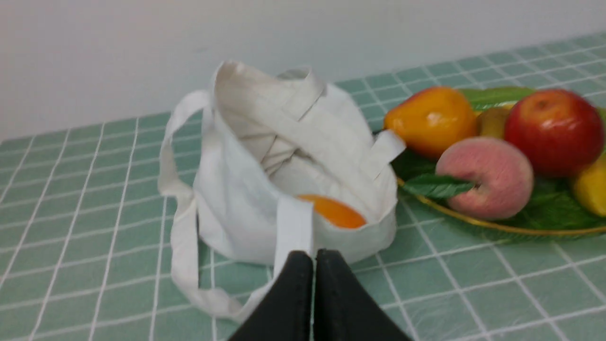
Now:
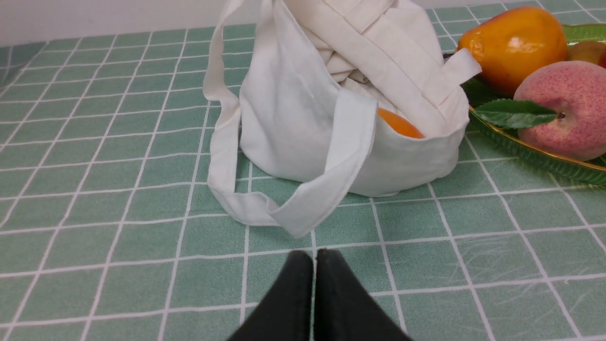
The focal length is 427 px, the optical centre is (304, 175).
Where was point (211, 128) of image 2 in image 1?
[170, 218]
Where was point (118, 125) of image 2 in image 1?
[80, 224]
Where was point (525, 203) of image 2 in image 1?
[461, 262]
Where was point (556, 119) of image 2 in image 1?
[473, 188]
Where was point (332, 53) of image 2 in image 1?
[275, 137]
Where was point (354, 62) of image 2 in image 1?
[296, 144]
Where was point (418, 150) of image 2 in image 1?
[357, 236]
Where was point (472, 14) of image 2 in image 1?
[398, 80]
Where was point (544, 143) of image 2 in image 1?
[467, 208]
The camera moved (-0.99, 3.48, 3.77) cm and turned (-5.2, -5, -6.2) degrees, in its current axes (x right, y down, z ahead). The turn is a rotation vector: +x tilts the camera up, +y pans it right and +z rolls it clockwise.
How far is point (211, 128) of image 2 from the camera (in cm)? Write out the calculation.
Match in image 1: (170, 218)
Lens distortion: small
Without the rotation = (170, 218) rotated by (5.2, 5, 6.2) degrees = (209, 166)
Shift in y = 166 - 128 = 38 px
Pixels from centre = 166 - 175 = -9 px
Depth = (focal length * move down - pixels from centre * move ahead) / shift = (427 * 3.48 - (-9) * 3.77) / 38 = (1485.96 - (-33.93)) / 38 = 1519.89 / 38 = 40.0 cm
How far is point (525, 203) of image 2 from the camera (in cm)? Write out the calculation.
Match in image 1: (461, 262)
Lens distortion: small
Without the rotation = (461, 262) rotated by (5.2, 5, 6.2) degrees = (493, 243)
Shift in y = 243 - 203 = 40 px
Pixels from centre = 243 - 175 = 68 px
Depth = (focal length * move down - pixels from centre * move ahead) / shift = (427 * 3.48 - 68 * 3.77) / 40 = (1485.96 - 256.36) / 40 = 1229.6 / 40 = 30.7 cm
